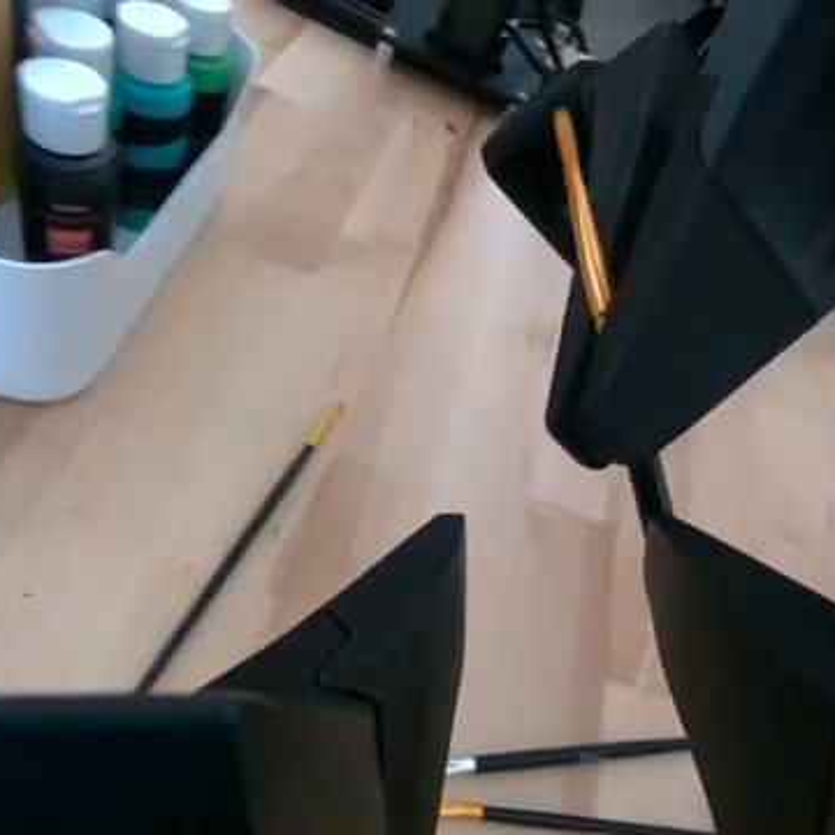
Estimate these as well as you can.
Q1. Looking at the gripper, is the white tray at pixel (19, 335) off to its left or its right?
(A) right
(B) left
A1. (B)

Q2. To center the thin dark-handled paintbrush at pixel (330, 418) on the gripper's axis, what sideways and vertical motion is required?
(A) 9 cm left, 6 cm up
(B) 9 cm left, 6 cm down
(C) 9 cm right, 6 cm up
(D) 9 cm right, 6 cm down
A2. (B)

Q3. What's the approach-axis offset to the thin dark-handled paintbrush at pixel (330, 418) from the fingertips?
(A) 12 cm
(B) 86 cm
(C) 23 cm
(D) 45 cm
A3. (C)

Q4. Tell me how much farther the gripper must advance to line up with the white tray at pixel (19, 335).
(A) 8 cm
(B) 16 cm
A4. (B)

